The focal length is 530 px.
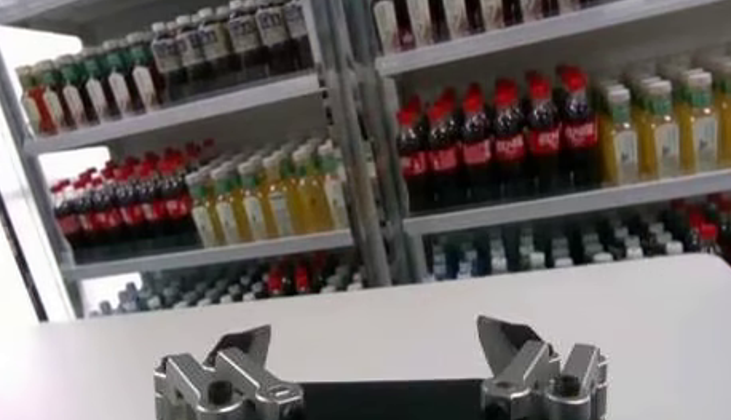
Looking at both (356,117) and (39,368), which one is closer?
(39,368)

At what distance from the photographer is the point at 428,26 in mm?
1129

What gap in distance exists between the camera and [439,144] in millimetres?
1151

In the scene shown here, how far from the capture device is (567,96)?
108.6cm

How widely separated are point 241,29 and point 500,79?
637 mm

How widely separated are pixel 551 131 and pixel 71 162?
1919mm

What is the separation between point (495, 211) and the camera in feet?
3.705

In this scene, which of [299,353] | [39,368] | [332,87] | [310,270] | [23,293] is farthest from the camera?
[23,293]

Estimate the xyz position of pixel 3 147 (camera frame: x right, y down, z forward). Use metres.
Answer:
(-1.531, -0.263, 2.219)

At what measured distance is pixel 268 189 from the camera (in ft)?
4.180

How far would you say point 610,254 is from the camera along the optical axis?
3.670ft

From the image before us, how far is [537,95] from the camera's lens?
1.095 meters

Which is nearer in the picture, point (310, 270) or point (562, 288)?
point (562, 288)

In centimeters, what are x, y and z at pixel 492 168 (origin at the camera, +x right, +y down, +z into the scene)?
(27.3, -8.9, 114.3)

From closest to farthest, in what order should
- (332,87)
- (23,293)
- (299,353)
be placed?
(299,353), (332,87), (23,293)

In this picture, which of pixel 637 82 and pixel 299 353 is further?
pixel 637 82

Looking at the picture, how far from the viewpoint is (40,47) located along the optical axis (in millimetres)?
1939

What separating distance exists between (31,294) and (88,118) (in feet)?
1.633

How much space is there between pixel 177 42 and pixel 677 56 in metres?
1.196

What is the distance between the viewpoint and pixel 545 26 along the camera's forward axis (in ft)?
3.401

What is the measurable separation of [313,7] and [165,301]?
0.907m

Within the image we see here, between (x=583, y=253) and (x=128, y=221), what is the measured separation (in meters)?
1.133

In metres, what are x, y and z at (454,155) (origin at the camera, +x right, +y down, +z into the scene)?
(0.192, -0.117, 1.152)
